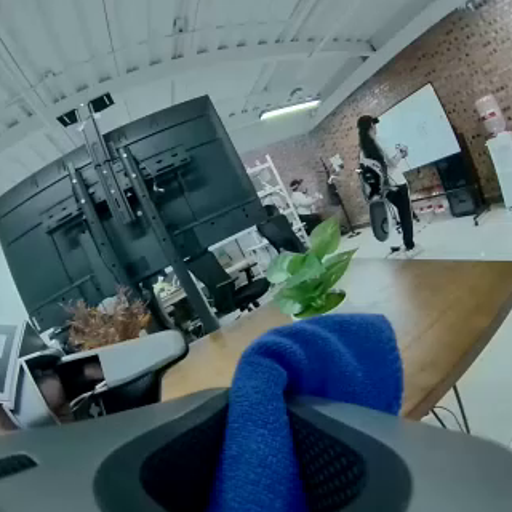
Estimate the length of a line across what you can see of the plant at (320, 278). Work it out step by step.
True size ≈ 10.4 cm
Edges: (300, 253), (340, 303)
Size in pixels = √((340 − 300)² + (303 − 253)²) = 64 px
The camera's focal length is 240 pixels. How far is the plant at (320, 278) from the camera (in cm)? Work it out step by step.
Depth = focal length × true size / size in pixels = 240 × 10.4 / 64 = 39.0 cm
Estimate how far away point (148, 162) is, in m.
0.85
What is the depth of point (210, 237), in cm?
97.9
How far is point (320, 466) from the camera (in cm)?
7.1
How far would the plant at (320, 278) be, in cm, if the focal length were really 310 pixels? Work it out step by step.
Depth = focal length × true size / size in pixels = 310 × 10.4 / 64 = 50.4 cm
